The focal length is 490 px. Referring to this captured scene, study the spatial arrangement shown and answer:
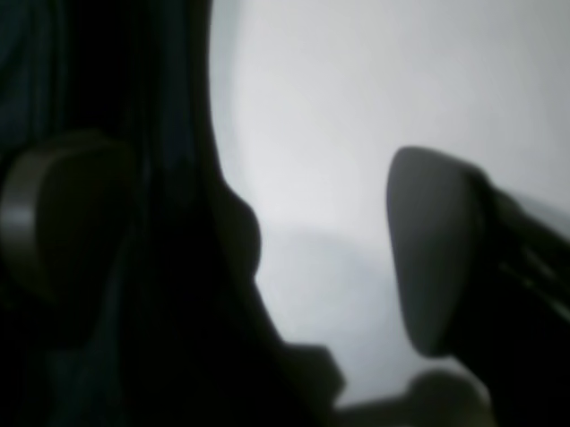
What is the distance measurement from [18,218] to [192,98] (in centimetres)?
5.5

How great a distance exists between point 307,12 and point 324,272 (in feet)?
0.219

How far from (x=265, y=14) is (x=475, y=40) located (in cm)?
5.2

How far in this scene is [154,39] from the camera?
0.114 metres

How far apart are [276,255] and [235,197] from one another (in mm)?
19

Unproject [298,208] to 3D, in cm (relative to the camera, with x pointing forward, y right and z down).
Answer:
(12.4, 0.3, -0.1)

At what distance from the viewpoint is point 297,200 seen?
125mm

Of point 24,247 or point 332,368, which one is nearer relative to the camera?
point 24,247

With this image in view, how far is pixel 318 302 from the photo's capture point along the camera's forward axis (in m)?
0.121

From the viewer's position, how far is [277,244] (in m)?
0.124

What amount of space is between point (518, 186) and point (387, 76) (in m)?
0.039

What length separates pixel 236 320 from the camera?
0.346 feet

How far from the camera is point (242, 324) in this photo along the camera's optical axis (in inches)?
4.14

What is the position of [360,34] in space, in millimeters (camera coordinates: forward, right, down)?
(123, 18, -44)

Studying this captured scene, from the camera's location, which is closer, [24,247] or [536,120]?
[24,247]

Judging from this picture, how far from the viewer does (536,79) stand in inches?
4.44

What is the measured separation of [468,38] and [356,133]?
0.033 m

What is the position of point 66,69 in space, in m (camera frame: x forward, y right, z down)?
(0.112, -0.052, -0.034)

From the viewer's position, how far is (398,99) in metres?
0.120

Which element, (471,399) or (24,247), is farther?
(471,399)

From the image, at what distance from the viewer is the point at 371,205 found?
0.394ft
